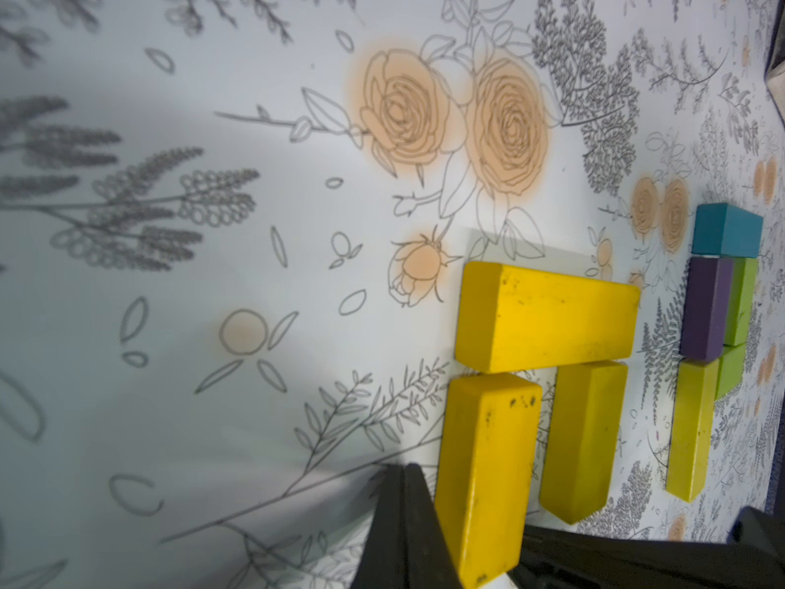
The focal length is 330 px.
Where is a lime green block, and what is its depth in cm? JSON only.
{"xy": [745, 264], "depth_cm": 23.3}
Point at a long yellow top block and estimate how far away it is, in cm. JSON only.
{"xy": [536, 320], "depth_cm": 10.2}
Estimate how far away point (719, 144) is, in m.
0.22
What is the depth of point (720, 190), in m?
0.23
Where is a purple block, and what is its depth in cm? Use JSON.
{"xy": [709, 271], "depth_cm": 20.3}
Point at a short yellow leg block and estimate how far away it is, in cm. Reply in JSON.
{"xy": [493, 403], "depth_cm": 9.4}
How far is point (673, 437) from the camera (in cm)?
22.5
